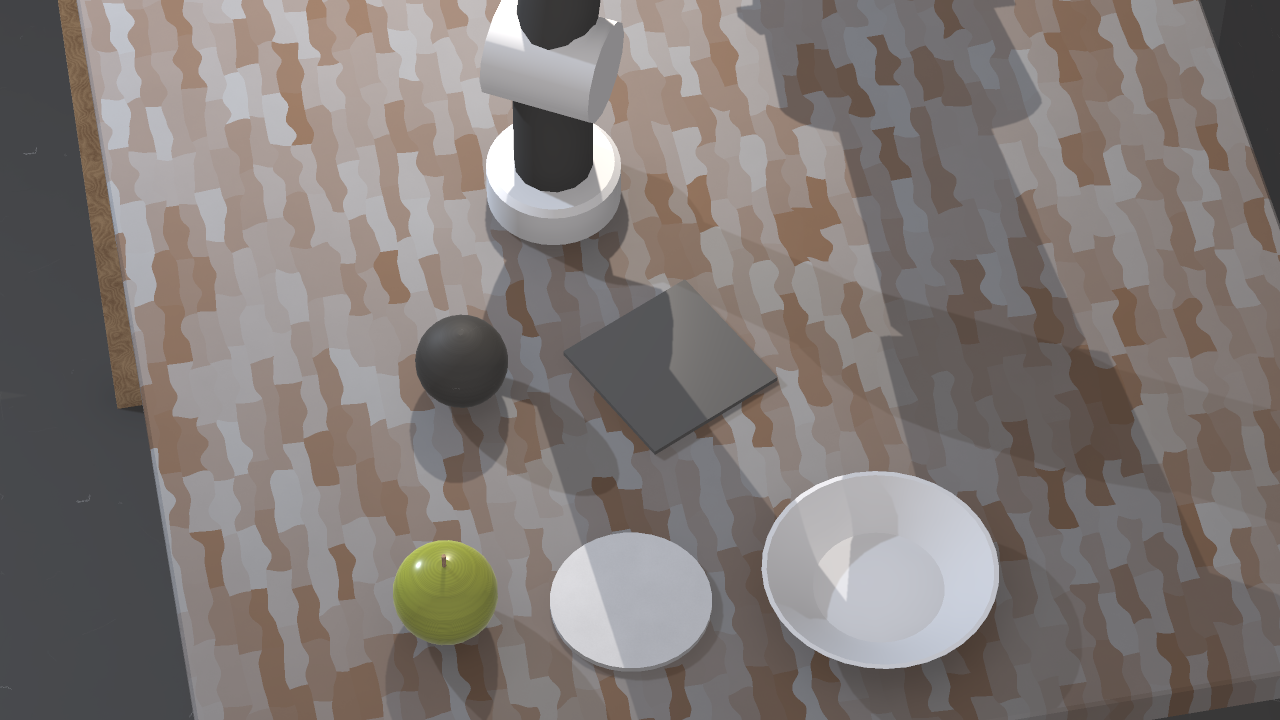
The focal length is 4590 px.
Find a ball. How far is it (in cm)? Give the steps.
Pixel: (461, 361)
Edges: (415, 361), (507, 361)
Size in the image = 507 - 415 = 92 px
Real size ≈ 5.6 cm
Distance = focal length * real size / size in the image = 4590 * 5.6 / 92 = 279.4 cm
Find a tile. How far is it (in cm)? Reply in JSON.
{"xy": [670, 366], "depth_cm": 282.7}
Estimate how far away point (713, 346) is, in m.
2.837
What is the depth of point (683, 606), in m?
2.722
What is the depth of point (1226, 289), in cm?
287.0
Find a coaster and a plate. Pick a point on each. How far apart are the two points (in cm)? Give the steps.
Coaster: pixel (631, 602), depth ≈ 272.4 cm
Plate: pixel (880, 569), depth ≈ 273.9 cm
Difference across the image ≈ 15.0 cm
Depth difference = 273.9 - 272.4 = 1.5 cm
Total distance = sqrt(difference across the image^2 + depth difference^2) = sqrt(15.0^2 + 1.5^2) = 15.1 cm
